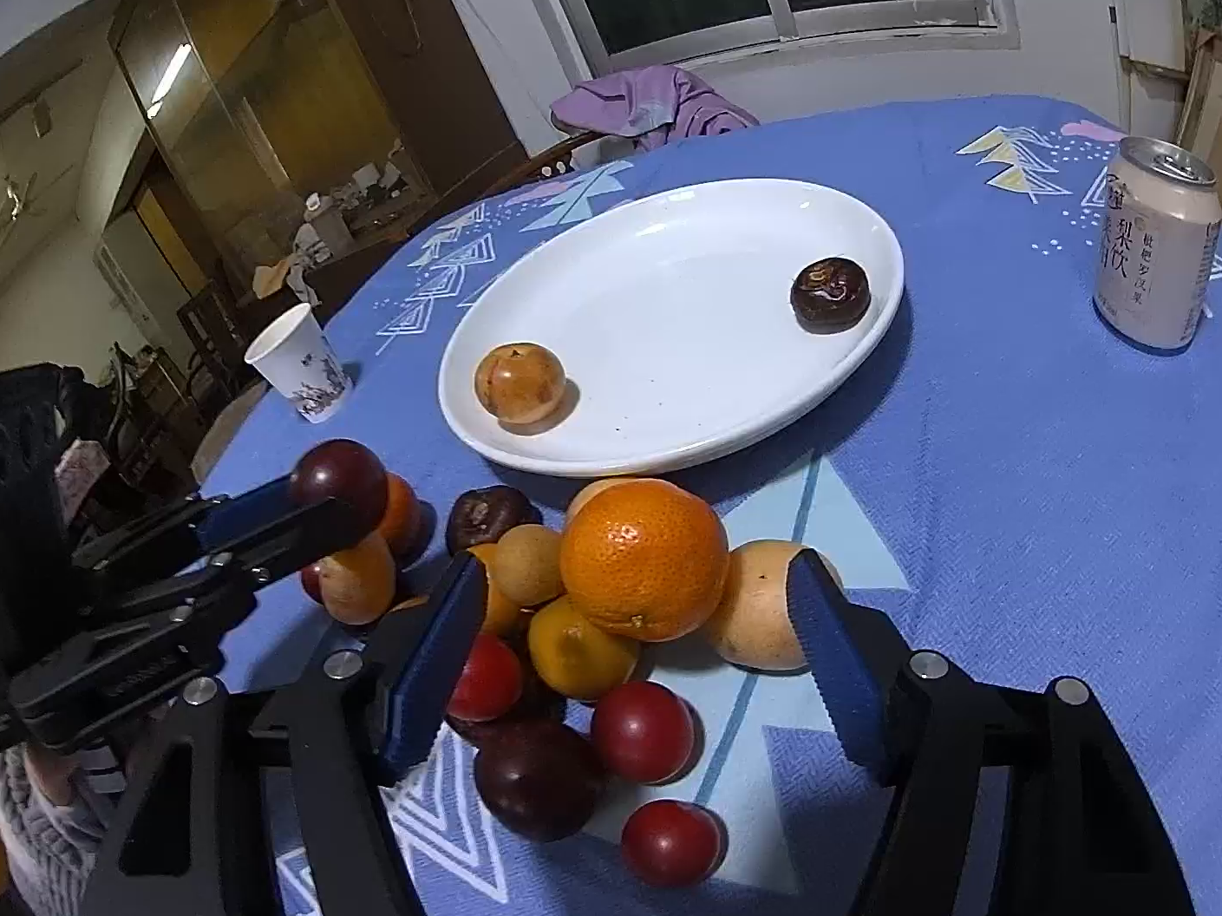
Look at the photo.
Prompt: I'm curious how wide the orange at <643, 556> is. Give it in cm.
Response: approximately 4.5 centimetres

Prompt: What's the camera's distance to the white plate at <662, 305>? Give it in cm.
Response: approximately 31.0 centimetres

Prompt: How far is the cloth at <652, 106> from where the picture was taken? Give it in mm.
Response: approximately 963 millimetres

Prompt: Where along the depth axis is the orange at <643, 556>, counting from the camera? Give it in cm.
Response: approximately 12.9 centimetres

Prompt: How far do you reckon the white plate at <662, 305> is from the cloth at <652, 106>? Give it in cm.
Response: approximately 87.4 centimetres

